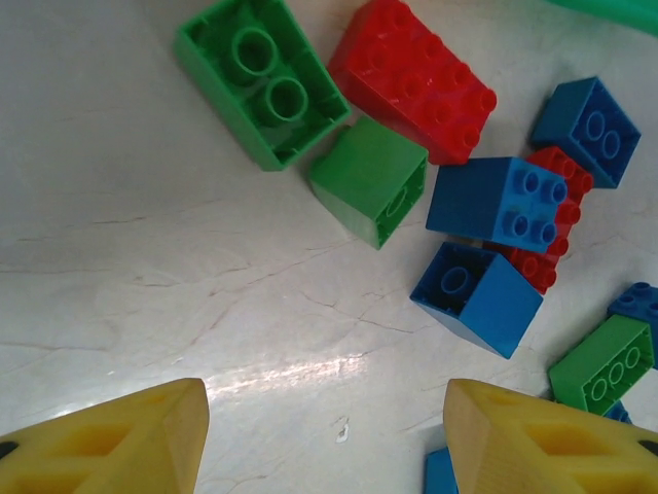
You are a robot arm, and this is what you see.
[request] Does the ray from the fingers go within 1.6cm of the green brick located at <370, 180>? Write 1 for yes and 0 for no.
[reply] 0
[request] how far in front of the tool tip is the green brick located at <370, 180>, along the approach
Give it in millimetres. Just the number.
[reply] 65
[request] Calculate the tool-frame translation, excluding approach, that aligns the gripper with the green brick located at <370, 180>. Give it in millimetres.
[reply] right: 15, up: 33
